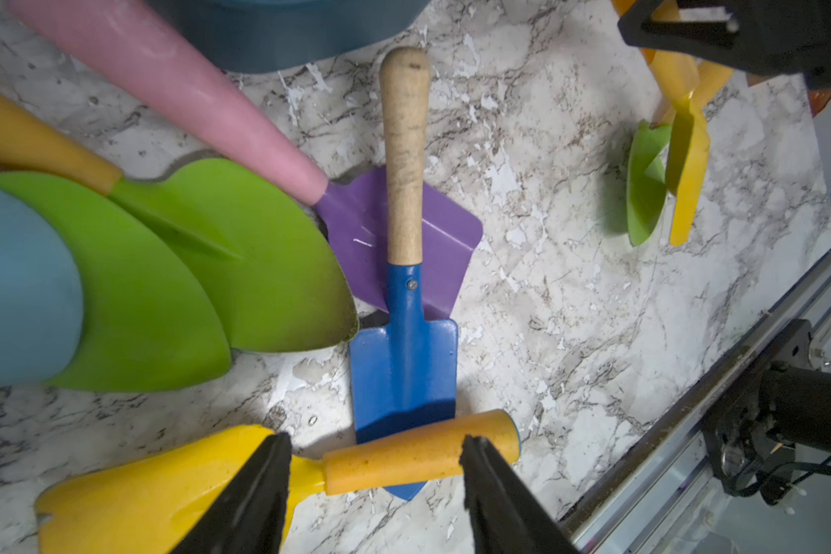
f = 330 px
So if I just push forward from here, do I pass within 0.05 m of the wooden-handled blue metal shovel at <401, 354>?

yep

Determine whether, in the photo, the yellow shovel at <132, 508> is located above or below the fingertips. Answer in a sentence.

In the photo, the yellow shovel at <132, 508> is below the fingertips.

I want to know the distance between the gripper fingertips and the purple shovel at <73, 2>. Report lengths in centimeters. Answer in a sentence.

The purple shovel at <73, 2> sits 13.9 cm from the gripper's fingertips.

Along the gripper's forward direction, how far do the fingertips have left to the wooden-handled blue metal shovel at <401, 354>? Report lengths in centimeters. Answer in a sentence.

Moving straight along its axis, the tool tip reaches the level of the wooden-handled blue metal shovel at <401, 354> after 7.1 cm.

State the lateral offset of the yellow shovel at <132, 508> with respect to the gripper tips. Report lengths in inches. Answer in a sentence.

The sideways correction needed to align the end effector with the yellow shovel at <132, 508> is 3.7 in left.

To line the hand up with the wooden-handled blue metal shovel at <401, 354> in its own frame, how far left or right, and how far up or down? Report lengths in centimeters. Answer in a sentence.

The sideways and vertical offset from the gripper's axis to the wooden-handled blue metal shovel at <401, 354> is 1.4 cm right and 2.8 cm down.

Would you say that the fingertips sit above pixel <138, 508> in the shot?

Yep.

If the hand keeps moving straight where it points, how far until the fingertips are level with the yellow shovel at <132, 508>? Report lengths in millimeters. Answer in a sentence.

Depth-wise, along the approach, the yellow shovel at <132, 508> lies in front of the fingers by 13 mm.

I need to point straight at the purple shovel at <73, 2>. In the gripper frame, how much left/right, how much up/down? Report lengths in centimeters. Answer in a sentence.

The sideways and vertical offset from the gripper's axis to the purple shovel at <73, 2> is 7.8 cm left and 10.6 cm up.

